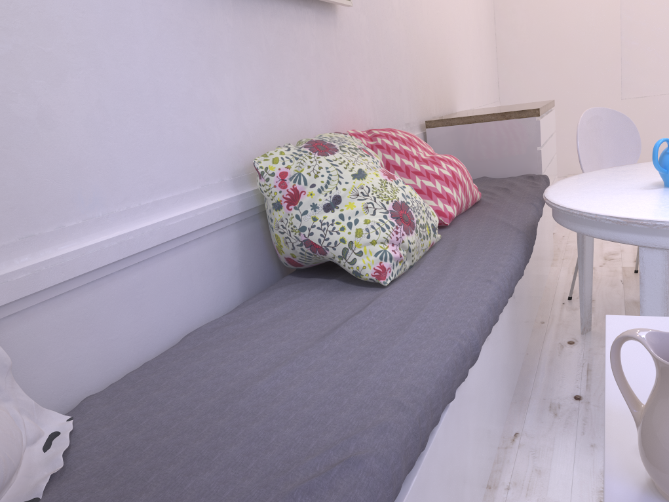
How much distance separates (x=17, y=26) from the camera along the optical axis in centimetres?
114

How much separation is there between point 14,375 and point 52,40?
0.68 meters

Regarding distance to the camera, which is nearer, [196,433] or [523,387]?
[196,433]

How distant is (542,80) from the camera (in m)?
5.91

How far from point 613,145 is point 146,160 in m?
2.17

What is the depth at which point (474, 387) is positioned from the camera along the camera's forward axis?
1.38m

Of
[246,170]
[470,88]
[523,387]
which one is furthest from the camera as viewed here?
[470,88]

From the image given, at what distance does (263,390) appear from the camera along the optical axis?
1.13 meters

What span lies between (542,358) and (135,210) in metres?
1.54

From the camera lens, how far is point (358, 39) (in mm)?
2694

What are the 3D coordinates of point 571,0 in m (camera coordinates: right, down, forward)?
(2.29, -2.42, 5.62)

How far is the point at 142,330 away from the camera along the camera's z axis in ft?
4.69

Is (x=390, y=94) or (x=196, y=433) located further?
(x=390, y=94)

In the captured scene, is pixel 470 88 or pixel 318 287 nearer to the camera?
pixel 318 287

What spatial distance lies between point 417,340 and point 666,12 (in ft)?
18.5

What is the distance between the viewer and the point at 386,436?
0.93m

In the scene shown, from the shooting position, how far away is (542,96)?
19.5 ft

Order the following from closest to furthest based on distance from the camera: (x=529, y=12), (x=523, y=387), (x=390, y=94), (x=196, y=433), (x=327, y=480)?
(x=327, y=480)
(x=196, y=433)
(x=523, y=387)
(x=390, y=94)
(x=529, y=12)

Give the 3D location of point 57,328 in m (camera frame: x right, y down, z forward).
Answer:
(-0.58, 0.16, 1.21)

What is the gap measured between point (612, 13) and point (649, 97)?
0.88 metres

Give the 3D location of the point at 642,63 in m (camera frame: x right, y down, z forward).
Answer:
(2.99, -1.82, 5.63)

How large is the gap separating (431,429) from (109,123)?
975mm

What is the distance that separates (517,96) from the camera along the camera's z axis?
605 cm
